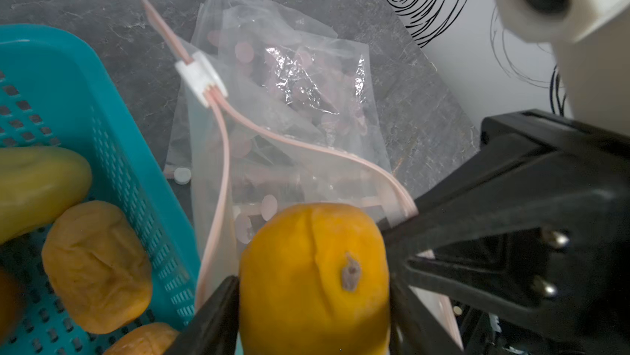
Question: Measuring sideways from the paler yellow potato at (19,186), which edge of the frame, right or left, could a ruler reach only in the longest distance?
A. left
B. right
Answer: B.

Question: Suppose a hand presses on the camera-view right side of the paler yellow potato and shoves it sideways; will the paler yellow potato go toward the gripper or away from the gripper?
A. toward the gripper
B. away from the gripper
Answer: B.

